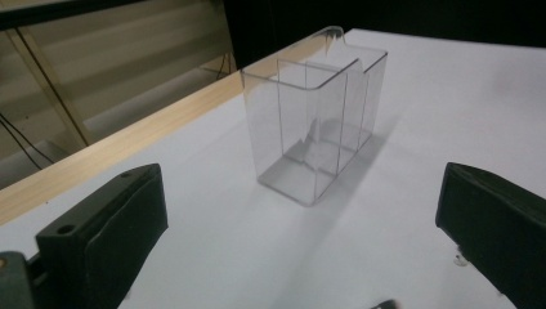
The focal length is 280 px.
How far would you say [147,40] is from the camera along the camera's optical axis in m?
1.41

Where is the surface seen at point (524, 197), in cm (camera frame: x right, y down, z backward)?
(5.4, 0.9, -6.0)

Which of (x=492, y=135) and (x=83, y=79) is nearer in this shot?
(x=492, y=135)

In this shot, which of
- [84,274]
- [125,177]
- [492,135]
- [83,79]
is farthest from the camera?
[83,79]

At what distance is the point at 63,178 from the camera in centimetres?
30.5

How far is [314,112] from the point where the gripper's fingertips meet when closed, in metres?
0.07

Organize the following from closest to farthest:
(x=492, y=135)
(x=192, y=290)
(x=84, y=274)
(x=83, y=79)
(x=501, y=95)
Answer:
(x=84, y=274)
(x=192, y=290)
(x=492, y=135)
(x=501, y=95)
(x=83, y=79)

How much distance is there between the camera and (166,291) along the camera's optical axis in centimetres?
17.5

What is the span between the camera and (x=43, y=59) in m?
1.08

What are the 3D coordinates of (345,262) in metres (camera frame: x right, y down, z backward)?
(0.048, 0.071, -0.184)

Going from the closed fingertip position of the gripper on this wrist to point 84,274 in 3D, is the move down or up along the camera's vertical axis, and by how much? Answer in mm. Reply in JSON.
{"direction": "down", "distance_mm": 17}

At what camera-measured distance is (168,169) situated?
269 mm

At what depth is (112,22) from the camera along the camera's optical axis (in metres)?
1.24

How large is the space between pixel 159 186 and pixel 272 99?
11.3 cm

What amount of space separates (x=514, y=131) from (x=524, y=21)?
3.140ft

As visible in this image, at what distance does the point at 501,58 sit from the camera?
420mm

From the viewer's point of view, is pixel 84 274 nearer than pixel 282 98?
Yes

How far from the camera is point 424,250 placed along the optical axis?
0.19m

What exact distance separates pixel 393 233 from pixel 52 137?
142.9 centimetres

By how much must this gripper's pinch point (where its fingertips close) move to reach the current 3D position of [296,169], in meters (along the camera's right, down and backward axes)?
(0.008, 0.003, -0.094)

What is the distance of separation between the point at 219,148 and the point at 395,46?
1.262 ft

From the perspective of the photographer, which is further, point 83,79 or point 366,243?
point 83,79

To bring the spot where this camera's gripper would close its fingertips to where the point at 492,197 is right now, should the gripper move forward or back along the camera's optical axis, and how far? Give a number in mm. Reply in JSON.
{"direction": "back", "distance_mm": 51}

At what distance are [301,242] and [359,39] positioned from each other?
1.544 feet

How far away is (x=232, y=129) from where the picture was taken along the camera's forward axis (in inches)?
12.46

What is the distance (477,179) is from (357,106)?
160 mm

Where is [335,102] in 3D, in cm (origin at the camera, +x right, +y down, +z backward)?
(4.1, -3.4, -18.4)
